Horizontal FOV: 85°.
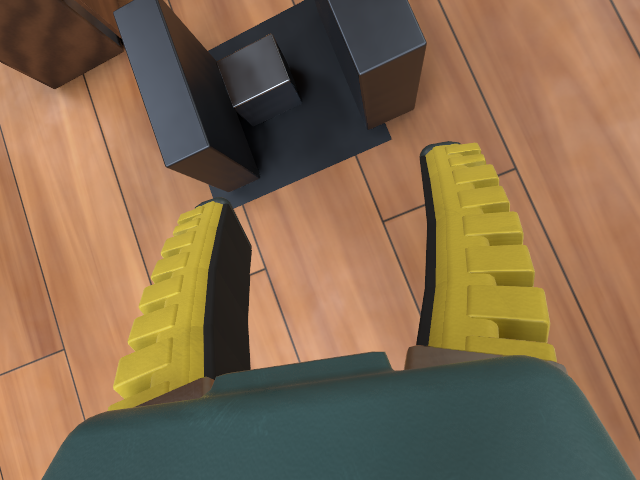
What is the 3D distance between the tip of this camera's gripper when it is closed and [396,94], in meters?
0.199

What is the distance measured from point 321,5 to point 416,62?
0.363ft

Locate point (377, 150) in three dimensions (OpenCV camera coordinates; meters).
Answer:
(0.057, -0.089, 0.349)

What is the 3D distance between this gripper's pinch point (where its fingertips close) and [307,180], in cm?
22.7

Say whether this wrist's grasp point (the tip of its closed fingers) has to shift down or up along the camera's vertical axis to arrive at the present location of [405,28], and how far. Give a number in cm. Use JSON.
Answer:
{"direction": "up", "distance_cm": 13.1}

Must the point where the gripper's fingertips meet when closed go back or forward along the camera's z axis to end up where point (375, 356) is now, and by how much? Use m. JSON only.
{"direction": "back", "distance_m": 0.082}

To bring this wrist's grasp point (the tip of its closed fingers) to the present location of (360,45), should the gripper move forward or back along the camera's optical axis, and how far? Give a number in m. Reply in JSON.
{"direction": "forward", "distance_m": 0.105}

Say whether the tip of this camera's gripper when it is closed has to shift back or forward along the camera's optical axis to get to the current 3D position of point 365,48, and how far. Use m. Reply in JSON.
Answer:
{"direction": "forward", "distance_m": 0.104}

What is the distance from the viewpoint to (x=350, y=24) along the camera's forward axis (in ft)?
0.809

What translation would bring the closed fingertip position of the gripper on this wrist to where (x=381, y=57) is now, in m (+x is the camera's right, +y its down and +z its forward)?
(0.039, -0.113, 0.102)

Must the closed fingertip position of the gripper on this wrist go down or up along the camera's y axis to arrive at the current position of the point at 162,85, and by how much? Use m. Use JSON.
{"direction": "up", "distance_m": 0.107}

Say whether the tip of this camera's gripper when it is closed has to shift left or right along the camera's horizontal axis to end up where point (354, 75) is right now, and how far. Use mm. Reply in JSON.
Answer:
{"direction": "right", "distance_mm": 23}

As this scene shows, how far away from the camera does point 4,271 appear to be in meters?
0.426

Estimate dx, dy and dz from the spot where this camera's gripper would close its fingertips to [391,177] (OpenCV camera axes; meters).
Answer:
(0.067, -0.049, 0.206)

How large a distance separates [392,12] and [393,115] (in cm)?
10.5

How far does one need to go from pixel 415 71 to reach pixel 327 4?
81mm

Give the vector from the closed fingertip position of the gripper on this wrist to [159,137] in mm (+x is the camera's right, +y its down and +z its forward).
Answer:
(-127, -66, 131)

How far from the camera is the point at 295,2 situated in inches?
14.65

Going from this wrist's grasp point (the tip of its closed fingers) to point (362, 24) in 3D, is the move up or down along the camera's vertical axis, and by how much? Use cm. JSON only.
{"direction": "up", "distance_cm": 13.8}

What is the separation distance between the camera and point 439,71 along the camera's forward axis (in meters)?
0.341
